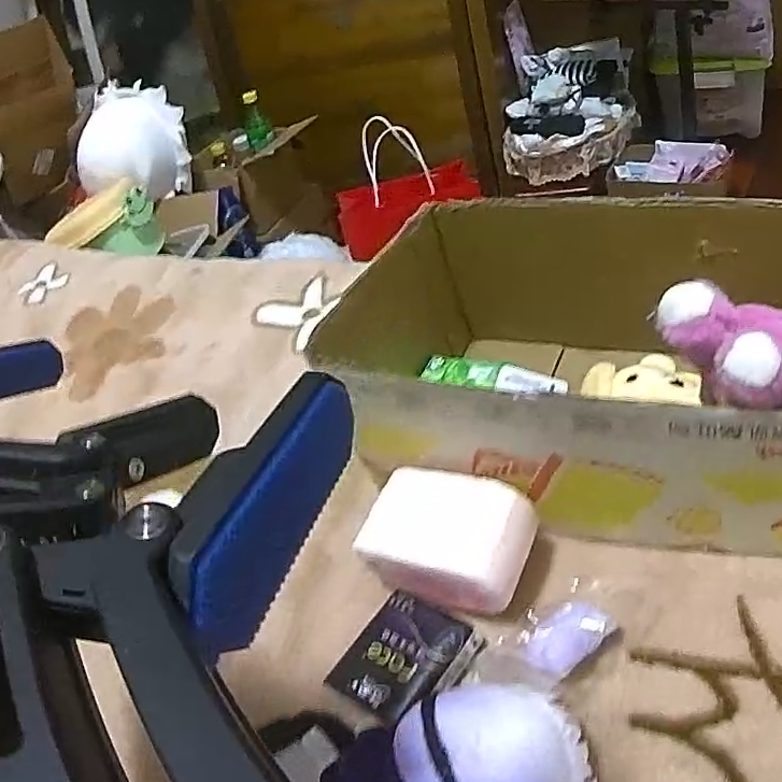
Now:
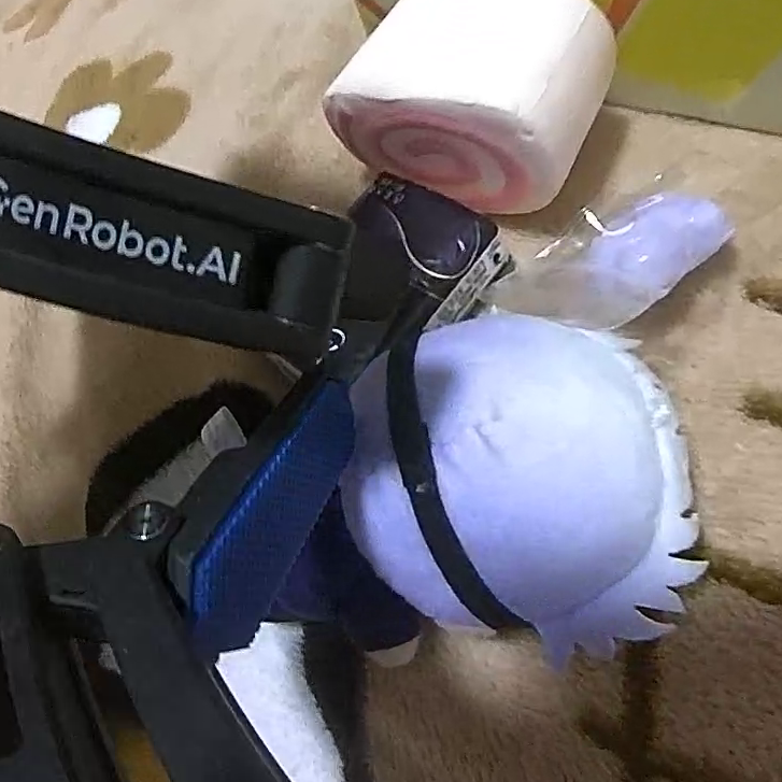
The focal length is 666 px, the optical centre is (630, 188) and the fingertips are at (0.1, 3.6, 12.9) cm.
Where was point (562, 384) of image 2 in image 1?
[513, 725]
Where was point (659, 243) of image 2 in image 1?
[566, 643]
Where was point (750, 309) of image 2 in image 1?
[631, 665]
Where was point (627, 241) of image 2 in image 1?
[548, 641]
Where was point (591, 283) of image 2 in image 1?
[527, 667]
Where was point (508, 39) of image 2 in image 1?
[466, 525]
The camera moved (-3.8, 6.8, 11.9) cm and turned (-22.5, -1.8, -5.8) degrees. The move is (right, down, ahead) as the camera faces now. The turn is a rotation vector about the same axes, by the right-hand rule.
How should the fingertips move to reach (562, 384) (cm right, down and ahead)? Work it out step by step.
In image 1: (513, 725)
Lens distortion: too large to triangulate
Depth ~ 11.6 cm
Right of the camera = (x - centre x) * depth / focal length = (562 - 630) * 11.6 / 666 = -1.2 cm
Down from the camera = (y - centre y) * depth / focal length = (384 - 188) * 11.6 / 666 = 3.4 cm
From the fingertips = (right, down, depth) - fingertips = (-1.2, 3.4, 11.6) - (0.1, 3.6, 12.9) = (-1.3, -0.2, -1.3) cm
Between the fingers? yes
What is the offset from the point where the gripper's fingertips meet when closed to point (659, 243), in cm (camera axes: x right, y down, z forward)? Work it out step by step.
In image 1: (566, 643)
Lens distortion: too large to triangulate
Depth ~ 16.0 cm
Right of the camera = (x - centre x) * depth / focal length = (659 - 630) * 16.0 / 666 = 0.7 cm
Down from the camera = (y - centre y) * depth / focal length = (243 - 188) * 16.0 / 666 = 1.3 cm
From the fingertips = (right, down, depth) - fingertips = (0.7, 1.3, 16.0) - (0.1, 3.6, 12.9) = (0.6, -2.3, 3.1) cm
Between the fingers? no
